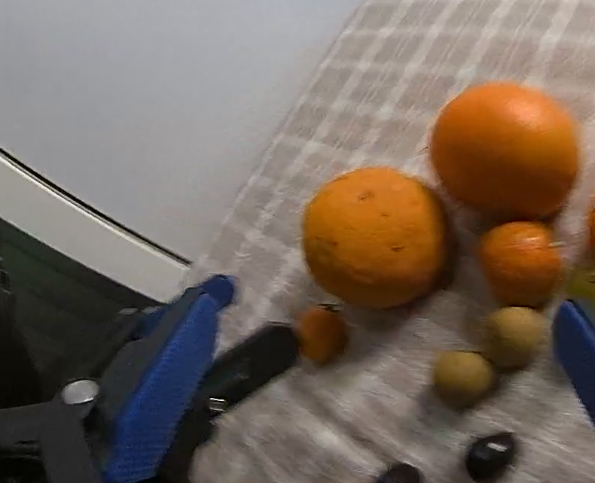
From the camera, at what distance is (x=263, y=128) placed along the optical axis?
0.418 meters

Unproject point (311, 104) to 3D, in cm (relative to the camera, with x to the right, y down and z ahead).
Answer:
(1.0, -11.4, 37.9)

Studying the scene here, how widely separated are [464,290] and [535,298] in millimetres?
39

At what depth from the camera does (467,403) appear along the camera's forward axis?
181 millimetres

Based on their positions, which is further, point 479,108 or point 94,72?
point 94,72

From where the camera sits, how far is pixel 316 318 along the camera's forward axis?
0.255 m

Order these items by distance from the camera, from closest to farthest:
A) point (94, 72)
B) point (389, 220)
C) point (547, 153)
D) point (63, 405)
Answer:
point (63, 405), point (547, 153), point (389, 220), point (94, 72)

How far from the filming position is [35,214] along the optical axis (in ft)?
1.076

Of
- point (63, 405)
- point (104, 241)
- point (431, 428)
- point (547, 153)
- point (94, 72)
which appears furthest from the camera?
point (104, 241)

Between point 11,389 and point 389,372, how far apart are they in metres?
0.182

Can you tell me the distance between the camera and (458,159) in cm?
18.8

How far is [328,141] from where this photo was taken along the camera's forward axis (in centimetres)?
34.1

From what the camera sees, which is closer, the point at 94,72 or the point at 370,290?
the point at 370,290

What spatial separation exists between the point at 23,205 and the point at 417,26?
344mm

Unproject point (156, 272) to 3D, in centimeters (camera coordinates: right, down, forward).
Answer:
(-12.7, 3.0, 40.2)

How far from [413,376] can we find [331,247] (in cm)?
7.3

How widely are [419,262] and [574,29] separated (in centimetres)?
17.3

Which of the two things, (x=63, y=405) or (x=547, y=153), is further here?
(x=547, y=153)

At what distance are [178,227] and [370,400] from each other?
0.254 meters

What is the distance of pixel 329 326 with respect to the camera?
0.252 m

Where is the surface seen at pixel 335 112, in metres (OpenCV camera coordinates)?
(0.028, -0.100, 0.350)

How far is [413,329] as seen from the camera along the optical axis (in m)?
0.221

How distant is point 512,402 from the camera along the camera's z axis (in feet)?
0.558
